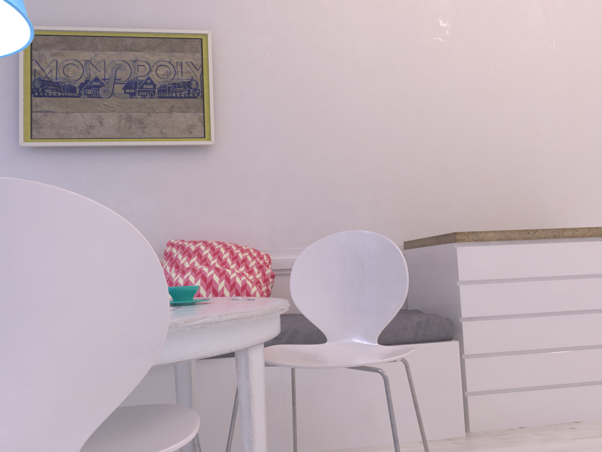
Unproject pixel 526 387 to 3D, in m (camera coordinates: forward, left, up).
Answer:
(2.26, -0.98, -0.70)

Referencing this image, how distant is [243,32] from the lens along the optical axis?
9.58 ft

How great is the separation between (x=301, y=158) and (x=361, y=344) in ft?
4.50

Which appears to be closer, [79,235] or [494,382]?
[79,235]

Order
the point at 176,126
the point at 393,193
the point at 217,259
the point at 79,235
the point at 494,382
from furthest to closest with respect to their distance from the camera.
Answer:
the point at 393,193, the point at 176,126, the point at 217,259, the point at 494,382, the point at 79,235

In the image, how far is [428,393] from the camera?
6.97ft

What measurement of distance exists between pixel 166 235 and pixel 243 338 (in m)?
1.80

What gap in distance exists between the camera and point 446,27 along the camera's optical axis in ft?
10.2

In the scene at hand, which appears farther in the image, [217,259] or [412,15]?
[412,15]

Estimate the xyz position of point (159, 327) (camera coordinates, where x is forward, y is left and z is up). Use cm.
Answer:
(77, 21, -15)

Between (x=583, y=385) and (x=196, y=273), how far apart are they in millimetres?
1780

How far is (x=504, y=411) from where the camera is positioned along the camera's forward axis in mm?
2215

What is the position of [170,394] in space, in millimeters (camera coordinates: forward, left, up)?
(1973, 493, -635)

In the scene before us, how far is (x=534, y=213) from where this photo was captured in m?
3.08

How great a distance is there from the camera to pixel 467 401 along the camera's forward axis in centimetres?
220

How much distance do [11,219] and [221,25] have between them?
2483 millimetres

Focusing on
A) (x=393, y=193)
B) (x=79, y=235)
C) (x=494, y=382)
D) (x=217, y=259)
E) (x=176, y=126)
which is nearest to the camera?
(x=79, y=235)

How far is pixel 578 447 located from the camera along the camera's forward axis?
1.95m

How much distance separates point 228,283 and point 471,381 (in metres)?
1.12

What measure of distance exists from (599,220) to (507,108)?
88 centimetres

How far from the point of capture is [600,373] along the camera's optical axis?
2.30 metres

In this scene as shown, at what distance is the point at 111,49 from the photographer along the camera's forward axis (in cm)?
274

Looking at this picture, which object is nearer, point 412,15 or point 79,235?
point 79,235
